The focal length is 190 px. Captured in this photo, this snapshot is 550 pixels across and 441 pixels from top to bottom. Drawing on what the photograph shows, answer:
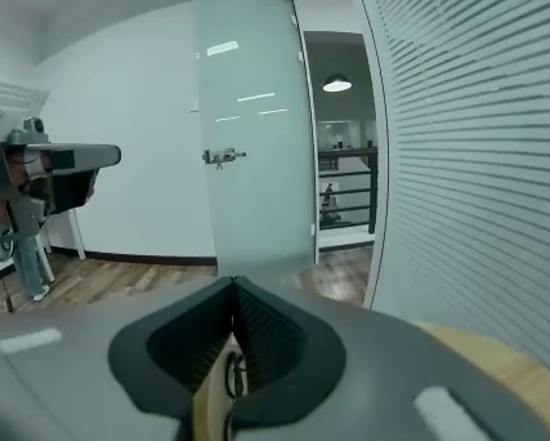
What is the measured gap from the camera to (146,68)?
1.105 meters

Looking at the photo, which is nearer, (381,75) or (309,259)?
(381,75)

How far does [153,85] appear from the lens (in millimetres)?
1172

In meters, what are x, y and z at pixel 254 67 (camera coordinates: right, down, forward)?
(-0.091, -0.920, 0.959)

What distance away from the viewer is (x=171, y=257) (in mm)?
1701

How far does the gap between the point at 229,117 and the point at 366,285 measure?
1.513 m

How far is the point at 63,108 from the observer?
3.487 feet

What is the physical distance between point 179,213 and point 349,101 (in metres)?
2.541

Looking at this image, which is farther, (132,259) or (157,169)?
(132,259)

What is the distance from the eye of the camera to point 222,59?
31.78 inches

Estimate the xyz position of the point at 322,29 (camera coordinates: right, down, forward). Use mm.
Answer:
(539, -1704, 1290)

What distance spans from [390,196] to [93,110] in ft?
7.662

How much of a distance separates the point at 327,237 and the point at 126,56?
8.678ft

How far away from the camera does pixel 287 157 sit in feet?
4.261

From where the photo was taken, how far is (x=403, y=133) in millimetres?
528

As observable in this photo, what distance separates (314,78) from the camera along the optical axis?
2.070m

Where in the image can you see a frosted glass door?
[250, 114]

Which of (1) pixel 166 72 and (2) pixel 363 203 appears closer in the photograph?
(1) pixel 166 72
